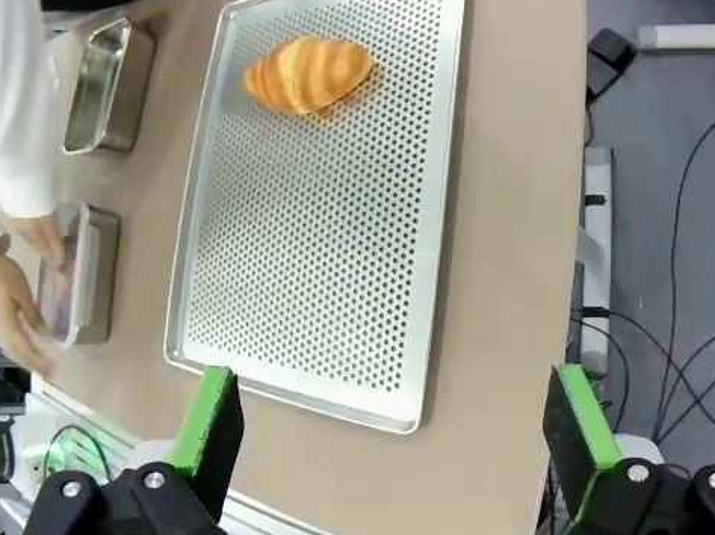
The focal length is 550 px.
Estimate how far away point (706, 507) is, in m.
0.078
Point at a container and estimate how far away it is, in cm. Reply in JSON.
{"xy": [82, 280], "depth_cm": 57.7}
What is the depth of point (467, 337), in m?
0.398
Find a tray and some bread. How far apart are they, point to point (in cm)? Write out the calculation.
Tray: at (318, 259), depth: about 47.5 cm
Bread: at (304, 74), depth: about 46.1 cm
Offset in the image plane: about 16.1 cm
Depth offset = 47.5 - 46.1 = 1.4 cm
Total distance = sqrt(offset in the image plane^2 + depth offset^2) = sqrt(16.1^2 + 1.4^2) = 16.2 cm
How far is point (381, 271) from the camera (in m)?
0.441
